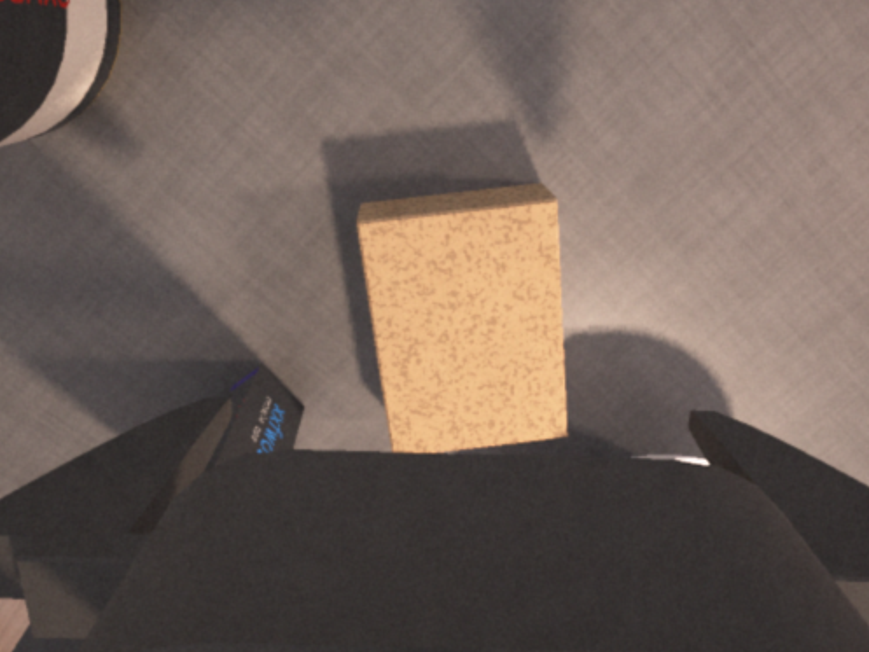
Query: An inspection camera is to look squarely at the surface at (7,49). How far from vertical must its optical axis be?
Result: 90 degrees
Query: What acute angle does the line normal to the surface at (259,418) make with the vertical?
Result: 90 degrees
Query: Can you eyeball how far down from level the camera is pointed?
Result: 65 degrees
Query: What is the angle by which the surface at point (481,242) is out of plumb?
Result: 90 degrees
